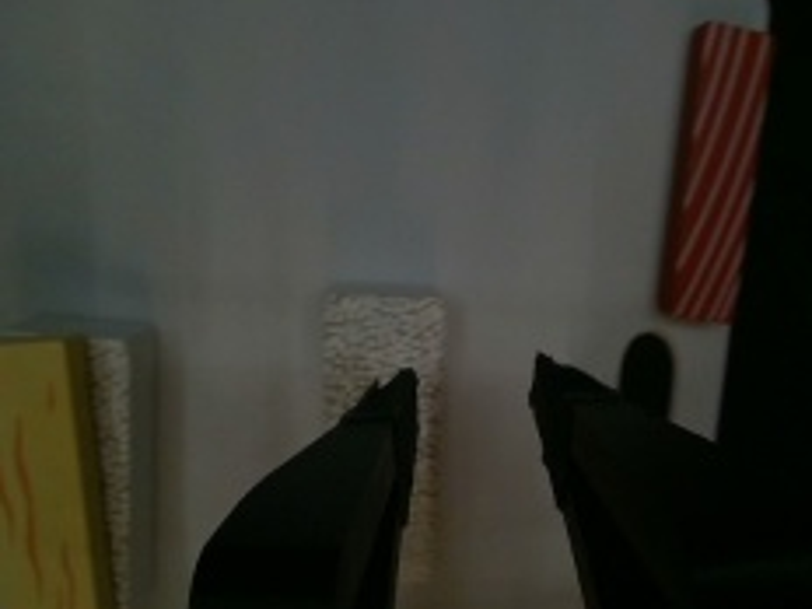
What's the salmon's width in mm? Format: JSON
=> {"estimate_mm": 31}
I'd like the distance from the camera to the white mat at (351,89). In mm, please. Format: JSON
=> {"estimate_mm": 189}
